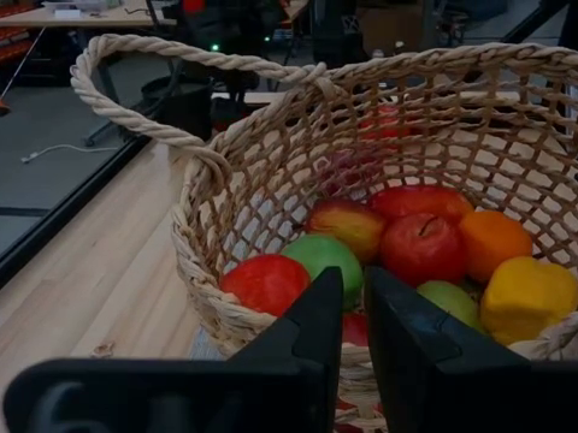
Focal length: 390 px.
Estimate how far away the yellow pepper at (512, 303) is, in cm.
31.5
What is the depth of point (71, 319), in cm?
38.9
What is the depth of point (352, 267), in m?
0.327
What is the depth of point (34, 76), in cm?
380.3
